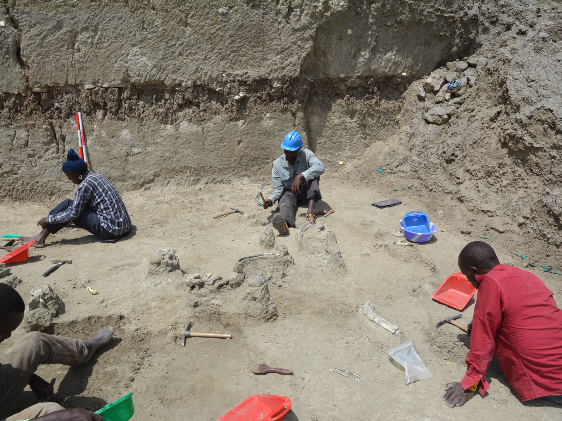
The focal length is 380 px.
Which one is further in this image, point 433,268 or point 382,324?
point 433,268

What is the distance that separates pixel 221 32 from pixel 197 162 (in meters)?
1.98

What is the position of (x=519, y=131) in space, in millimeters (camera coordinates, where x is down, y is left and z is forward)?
(-1035, -3130, 5061)

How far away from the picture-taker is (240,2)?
18.2ft

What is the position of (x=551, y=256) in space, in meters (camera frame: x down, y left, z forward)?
(0.51, -2.98, 4.26)

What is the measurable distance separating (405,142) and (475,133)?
114cm

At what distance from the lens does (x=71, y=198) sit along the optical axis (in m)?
5.71

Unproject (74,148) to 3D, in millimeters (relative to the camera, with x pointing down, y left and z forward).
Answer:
(-914, 3055, 5598)

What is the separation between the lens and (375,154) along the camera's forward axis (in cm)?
689

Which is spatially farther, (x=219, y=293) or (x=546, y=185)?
(x=546, y=185)

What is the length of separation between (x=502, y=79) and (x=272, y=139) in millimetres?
3552

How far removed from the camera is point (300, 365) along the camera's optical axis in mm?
2671

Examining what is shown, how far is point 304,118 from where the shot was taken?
259 inches

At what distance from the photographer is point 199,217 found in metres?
5.31

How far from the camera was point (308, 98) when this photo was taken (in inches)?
259

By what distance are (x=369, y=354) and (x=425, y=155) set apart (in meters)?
4.29

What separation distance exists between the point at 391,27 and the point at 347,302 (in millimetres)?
5101

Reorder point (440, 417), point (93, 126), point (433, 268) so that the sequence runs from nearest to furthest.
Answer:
point (440, 417) → point (433, 268) → point (93, 126)

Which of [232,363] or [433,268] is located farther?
[433,268]

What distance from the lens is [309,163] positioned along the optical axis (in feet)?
17.6

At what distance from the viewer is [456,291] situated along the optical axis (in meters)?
3.61

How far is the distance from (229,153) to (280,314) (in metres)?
3.65

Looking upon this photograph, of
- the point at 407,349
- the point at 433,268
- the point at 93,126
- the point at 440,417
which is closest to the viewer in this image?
the point at 440,417
